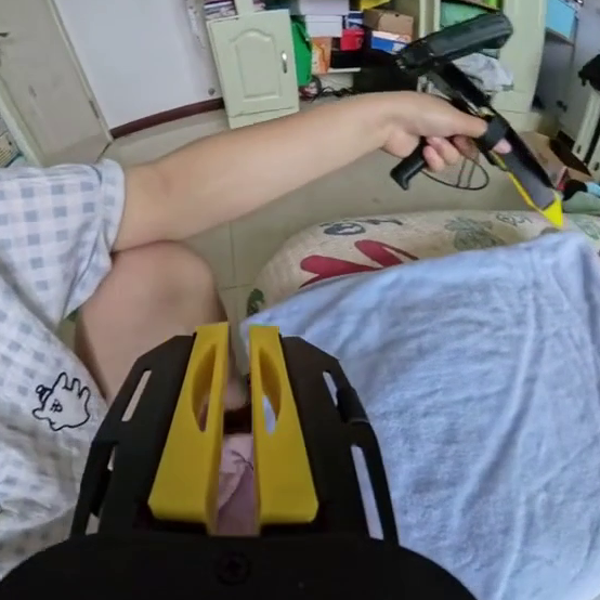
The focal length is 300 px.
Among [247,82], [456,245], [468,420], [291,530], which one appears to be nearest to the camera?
[291,530]

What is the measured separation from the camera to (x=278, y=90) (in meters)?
1.565

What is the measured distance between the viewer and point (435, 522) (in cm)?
14.1

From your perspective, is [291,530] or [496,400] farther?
[496,400]

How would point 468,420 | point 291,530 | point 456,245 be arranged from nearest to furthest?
point 291,530
point 468,420
point 456,245

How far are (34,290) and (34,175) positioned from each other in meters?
0.097

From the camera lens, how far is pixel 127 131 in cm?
192.2

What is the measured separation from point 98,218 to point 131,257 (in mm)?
57

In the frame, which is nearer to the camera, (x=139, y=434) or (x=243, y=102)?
(x=139, y=434)

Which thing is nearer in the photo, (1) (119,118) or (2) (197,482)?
(2) (197,482)

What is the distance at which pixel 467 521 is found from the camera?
13.9 cm

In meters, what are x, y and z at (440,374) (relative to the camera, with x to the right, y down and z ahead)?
(0.092, 0.045, 0.184)

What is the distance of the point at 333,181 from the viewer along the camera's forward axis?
133.1 cm

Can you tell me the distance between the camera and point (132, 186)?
240 mm

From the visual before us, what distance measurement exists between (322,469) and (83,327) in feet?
0.941

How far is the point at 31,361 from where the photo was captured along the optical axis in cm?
17.4

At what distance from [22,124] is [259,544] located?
1.937 metres

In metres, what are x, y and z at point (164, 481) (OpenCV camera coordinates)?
(-0.029, 0.041, 0.055)

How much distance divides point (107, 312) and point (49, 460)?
152 millimetres

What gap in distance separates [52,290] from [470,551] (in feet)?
1.169

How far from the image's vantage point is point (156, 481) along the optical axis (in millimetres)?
54

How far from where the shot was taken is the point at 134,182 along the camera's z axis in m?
0.241

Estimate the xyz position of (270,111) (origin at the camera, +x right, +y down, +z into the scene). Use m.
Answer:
(-0.133, -1.157, 1.672)
